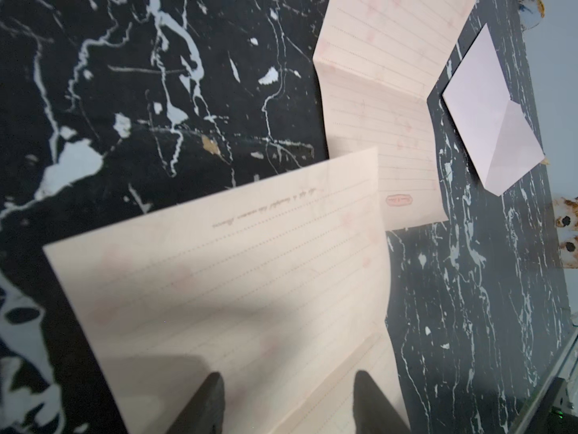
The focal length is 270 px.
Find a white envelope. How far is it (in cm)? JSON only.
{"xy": [499, 138], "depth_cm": 34.5}
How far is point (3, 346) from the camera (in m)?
0.075
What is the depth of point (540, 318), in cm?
38.0
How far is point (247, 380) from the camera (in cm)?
11.5
